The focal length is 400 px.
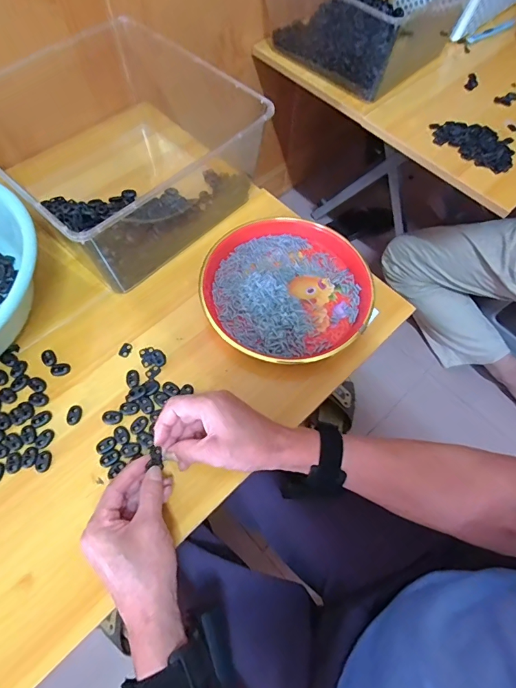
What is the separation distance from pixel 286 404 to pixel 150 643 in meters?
0.269

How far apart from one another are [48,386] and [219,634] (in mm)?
316

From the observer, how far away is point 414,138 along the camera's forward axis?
0.674 metres

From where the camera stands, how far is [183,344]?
1.628 feet

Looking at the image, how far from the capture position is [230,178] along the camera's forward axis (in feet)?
1.934

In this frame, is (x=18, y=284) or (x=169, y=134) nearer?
(x=18, y=284)

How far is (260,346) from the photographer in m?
0.491

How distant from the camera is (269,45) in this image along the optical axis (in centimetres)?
72.8

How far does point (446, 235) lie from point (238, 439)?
2.223 ft

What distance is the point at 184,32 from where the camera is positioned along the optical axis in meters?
0.660

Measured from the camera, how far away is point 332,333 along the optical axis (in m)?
0.509

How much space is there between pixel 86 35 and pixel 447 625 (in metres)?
0.784

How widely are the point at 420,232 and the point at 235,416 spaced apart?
26.84 inches

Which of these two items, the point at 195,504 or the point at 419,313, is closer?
the point at 195,504

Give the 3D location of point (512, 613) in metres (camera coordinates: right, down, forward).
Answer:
(0.189, 0.200, 0.297)

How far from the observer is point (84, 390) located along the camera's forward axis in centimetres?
46.3

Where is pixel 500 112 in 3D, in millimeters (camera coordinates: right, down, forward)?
(418, -398, 689)

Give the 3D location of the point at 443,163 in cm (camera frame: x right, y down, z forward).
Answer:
(30.5, -29.6, 65.9)

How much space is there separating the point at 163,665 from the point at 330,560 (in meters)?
0.216

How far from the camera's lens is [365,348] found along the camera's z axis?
1.667ft

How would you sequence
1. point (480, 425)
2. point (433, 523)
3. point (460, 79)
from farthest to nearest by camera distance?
point (480, 425)
point (460, 79)
point (433, 523)

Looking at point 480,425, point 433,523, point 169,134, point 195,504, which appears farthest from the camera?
point 480,425

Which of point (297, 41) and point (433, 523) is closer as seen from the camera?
point (433, 523)
